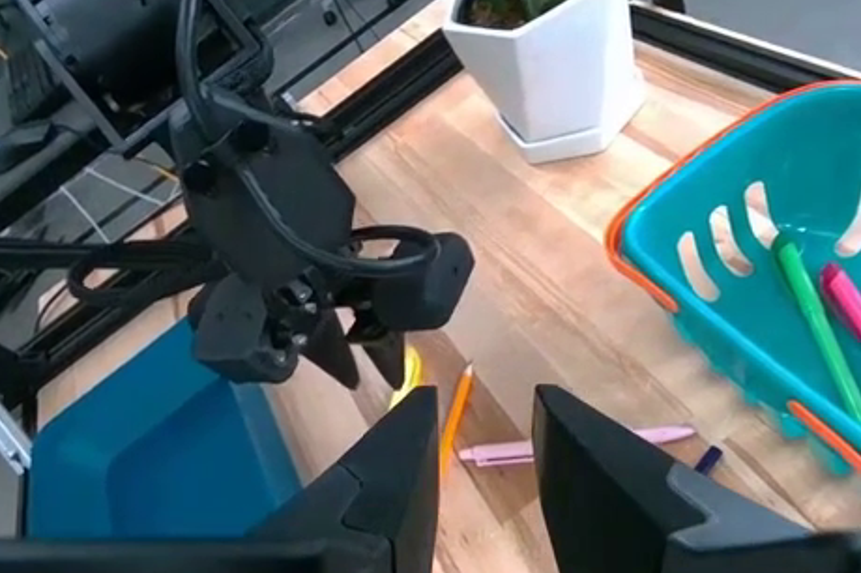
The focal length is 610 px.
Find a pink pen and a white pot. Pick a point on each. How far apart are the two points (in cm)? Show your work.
Pink pen: at (845, 296), depth ≈ 34.8 cm
White pot: at (554, 72), depth ≈ 45.6 cm
Offset in the image plane ≈ 22.5 cm
Depth offset = 45.6 − 34.8 = 10.8 cm
Straight-line distance = √(offset in the image plane² + depth offset²) = √(22.5² + 10.8²) = 25.0 cm
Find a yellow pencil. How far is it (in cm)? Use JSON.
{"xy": [466, 377], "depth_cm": 44.1}
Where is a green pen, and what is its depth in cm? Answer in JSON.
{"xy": [787, 255], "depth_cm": 37.5}
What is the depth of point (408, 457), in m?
0.07
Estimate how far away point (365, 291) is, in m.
0.32
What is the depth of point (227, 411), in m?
0.53
